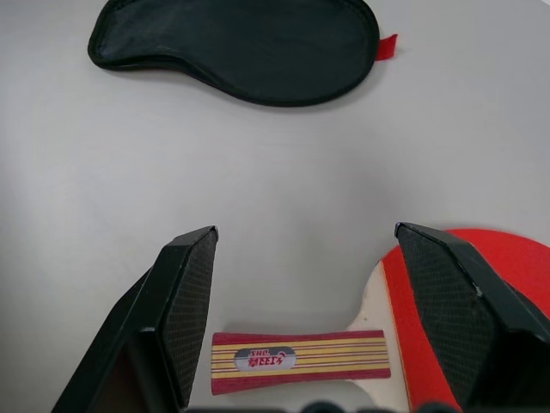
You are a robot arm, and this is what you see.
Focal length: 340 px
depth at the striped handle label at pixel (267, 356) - 174 millimetres.
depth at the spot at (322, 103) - 286 millimetres.
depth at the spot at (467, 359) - 69 millimetres.
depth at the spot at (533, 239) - 242 millimetres.
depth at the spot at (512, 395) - 62 millimetres.
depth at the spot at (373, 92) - 294 millimetres.
